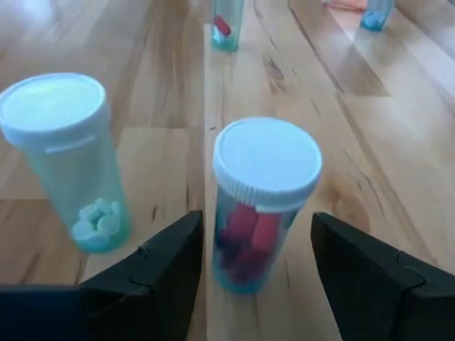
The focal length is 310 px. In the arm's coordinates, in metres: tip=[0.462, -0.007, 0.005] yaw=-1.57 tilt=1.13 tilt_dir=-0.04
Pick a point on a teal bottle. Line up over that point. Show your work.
Teal bottle: pixel (63, 156)
Going straight down, the gripper lands at: (263, 226)
Error right in the picture ≈ -0.056 m
Error up in the picture ≈ -0.006 m, ignoring height (the point only appears above the landing spot because of the viewpoint)
Picture right, in the arm's axes = (cos(yaw), sin(yaw)) = (cos(-1.57), sin(-1.57)) = (0.001, -1.000)
Picture up, in the arm's axes = (-sin(yaw), cos(yaw)) = (1.000, 0.001)
Move = error right × picture right + error up × picture up = -0.056 × (0.001, -1.000) + (-0.006) × (1.000, 0.001) = (-0.006, 0.056) m
New position = tip + move = (0.462, -0.007) + (-0.006, 0.056) = (0.456, 0.049) m
Distance to move = √((-0.006)² + 0.056²) = 0.056 m
Already lined up (within 0.02 m)? 0.056 ≥ 0.02, so no
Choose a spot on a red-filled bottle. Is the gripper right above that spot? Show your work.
Red-filled bottle: pixel (262, 203)
Going straight down, the gripper lands at: (263, 226)
Error right in the picture ≈ -0.007 m
Error up in the picture ≈ -0.020 m, ignoring height (the point only appears above the landing spot because of the viewpoint)
Picture right, in the arm's axes = (cos(yaw), sin(yaw)) = (cos(-1.57), sin(-1.57)) = (0.001, -1.000)
Picture up, in the arm's axes = (-sin(yaw), cos(yaw)) = (1.000, 0.001)
Move = error right × picture right + error up × picture up = -0.007 × (0.001, -1.000) + (-0.020) × (1.000, 0.001) = (-0.020, 0.007) m
New position = tip + move = (0.462, -0.007) + (-0.020, 0.007) = (0.442, 0.000) m
Distance to move = √((-0.020)² + 0.007²) = 0.021 m
Lined up (within 0.02 m)? 0.021 ≥ 0.02, so no
